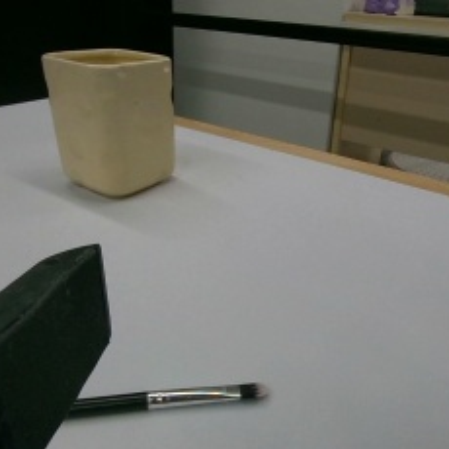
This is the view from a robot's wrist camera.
Which wording, closer to or farther from, turns 'the cup near column 112, row 120 is ___ the lens than the brush near column 174, row 399' into a correct statement?
Answer:
Farther from.
If you slide a sheet of paper up over the printed photo from its bottom edge, which of the brush near column 174, row 399 or the cup near column 112, row 120 gets hidden first?
Answer:
The brush.
